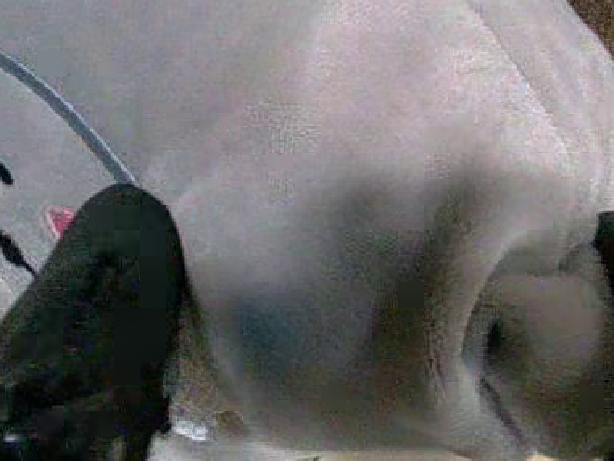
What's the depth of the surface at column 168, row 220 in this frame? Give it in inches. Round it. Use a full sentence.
The depth of the surface at column 168, row 220 is 3 in.
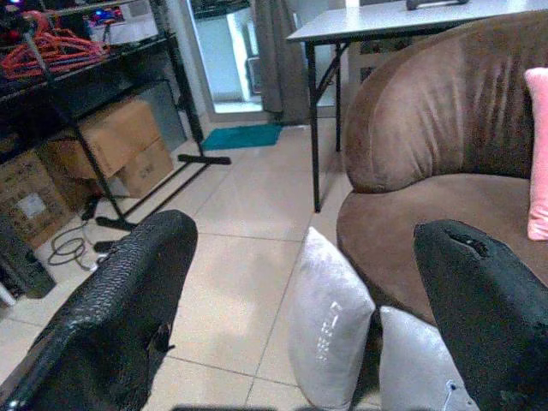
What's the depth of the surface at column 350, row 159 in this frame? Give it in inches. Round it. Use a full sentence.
The depth of the surface at column 350, row 159 is 36 in.
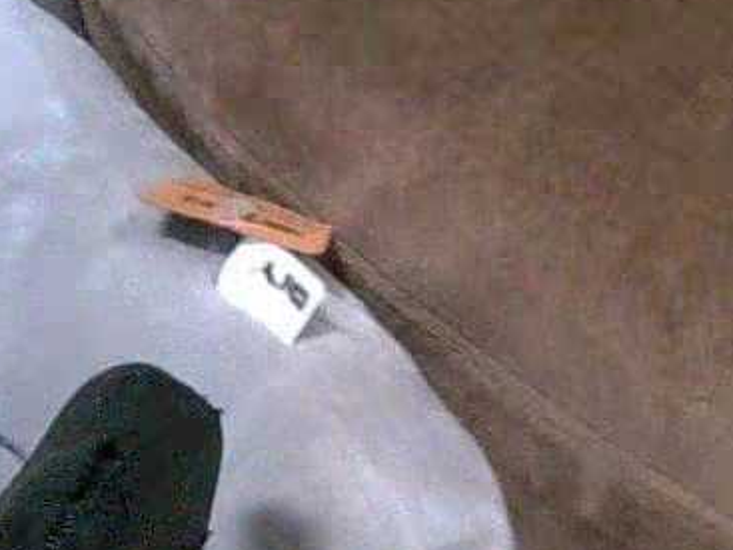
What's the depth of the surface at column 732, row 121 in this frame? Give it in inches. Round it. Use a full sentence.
The depth of the surface at column 732, row 121 is 7 in.
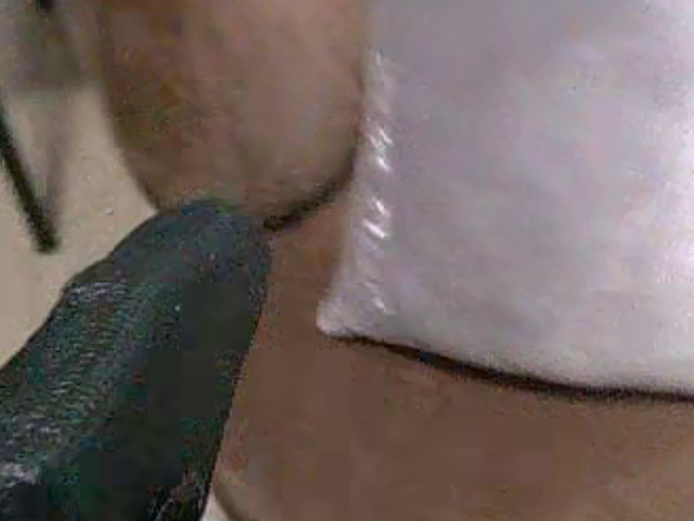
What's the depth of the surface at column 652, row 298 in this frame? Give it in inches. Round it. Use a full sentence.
The depth of the surface at column 652, row 298 is 19 in.
